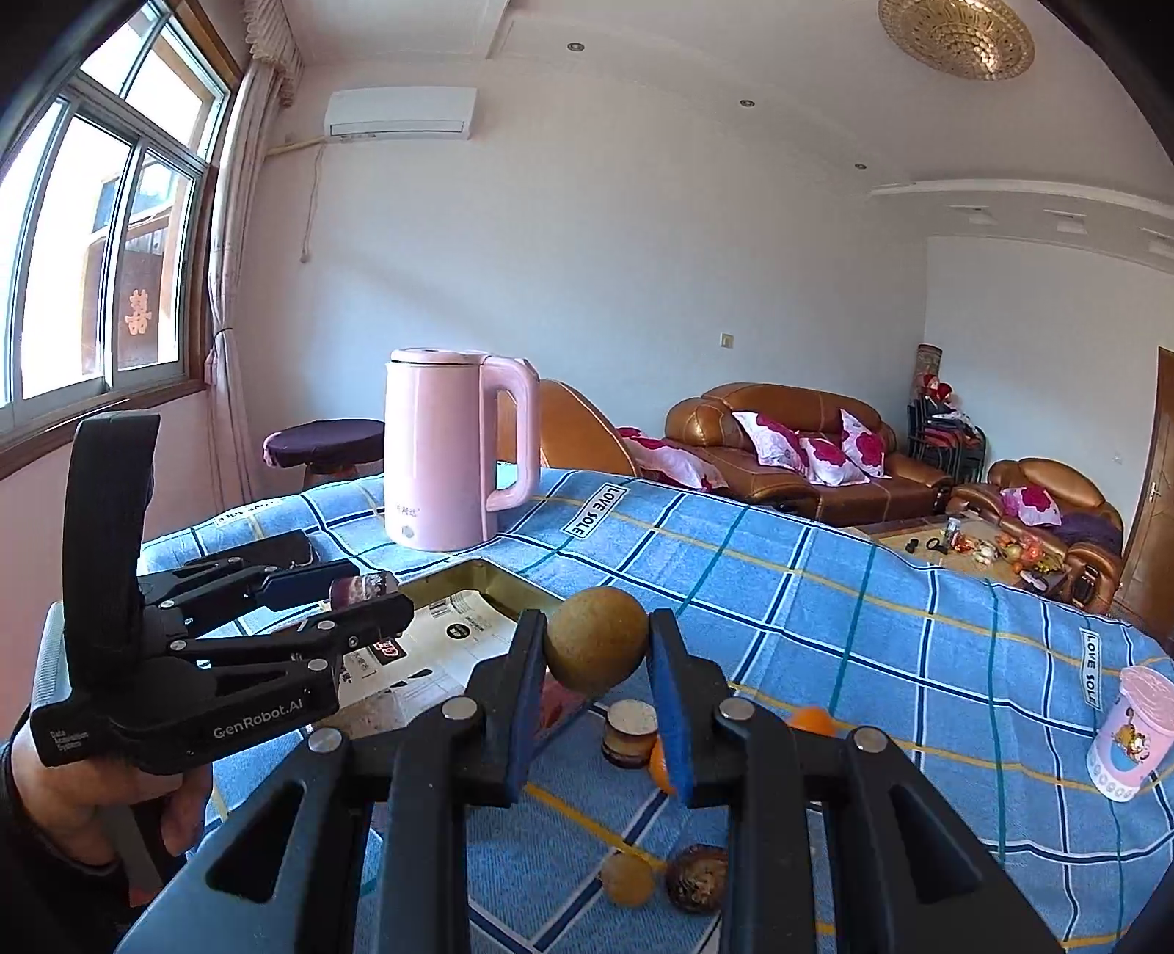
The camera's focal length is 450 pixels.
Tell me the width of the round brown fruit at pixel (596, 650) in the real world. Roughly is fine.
3 cm
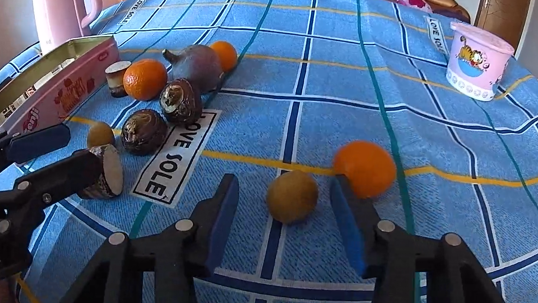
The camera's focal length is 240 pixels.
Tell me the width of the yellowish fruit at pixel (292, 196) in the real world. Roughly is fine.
3 cm
